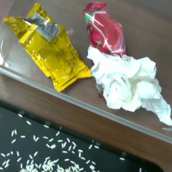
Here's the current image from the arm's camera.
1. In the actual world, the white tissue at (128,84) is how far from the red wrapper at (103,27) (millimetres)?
75 millimetres
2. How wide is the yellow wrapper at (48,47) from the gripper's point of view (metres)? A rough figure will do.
0.05 metres
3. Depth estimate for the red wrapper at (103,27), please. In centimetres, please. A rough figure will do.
26 centimetres
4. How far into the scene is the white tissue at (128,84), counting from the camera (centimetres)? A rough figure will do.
24 centimetres
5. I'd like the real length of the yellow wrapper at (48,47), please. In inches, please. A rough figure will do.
4 inches
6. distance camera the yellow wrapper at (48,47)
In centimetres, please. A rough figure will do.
24 centimetres
